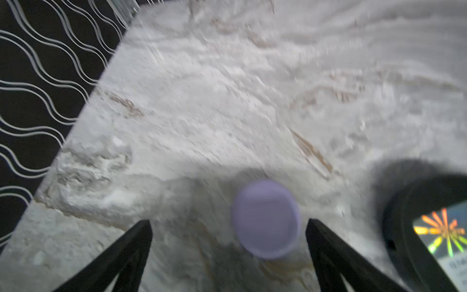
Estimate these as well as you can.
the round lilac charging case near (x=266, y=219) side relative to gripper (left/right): right
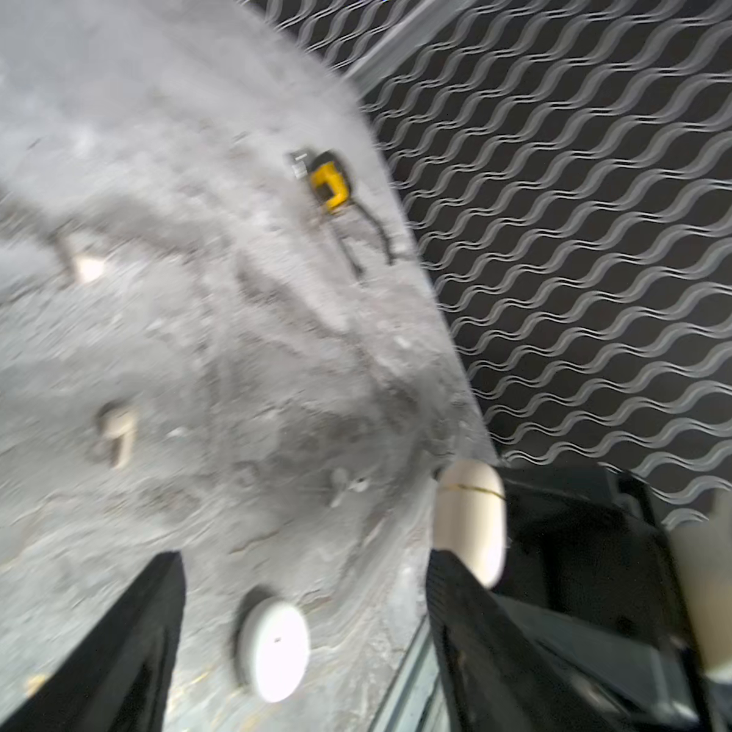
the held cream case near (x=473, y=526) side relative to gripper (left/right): right
